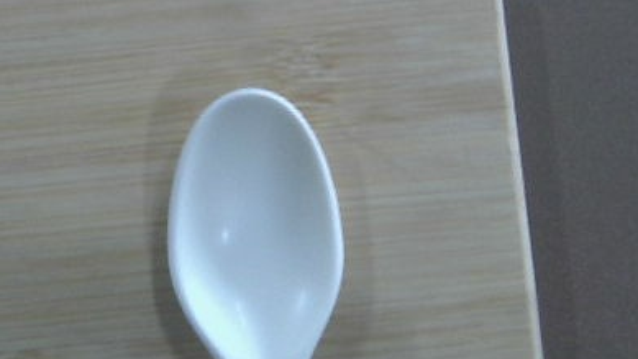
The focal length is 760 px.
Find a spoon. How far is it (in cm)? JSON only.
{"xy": [253, 210], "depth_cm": 14.7}
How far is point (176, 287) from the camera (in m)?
0.14
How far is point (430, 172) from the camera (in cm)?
15.4
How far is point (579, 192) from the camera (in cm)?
17.0
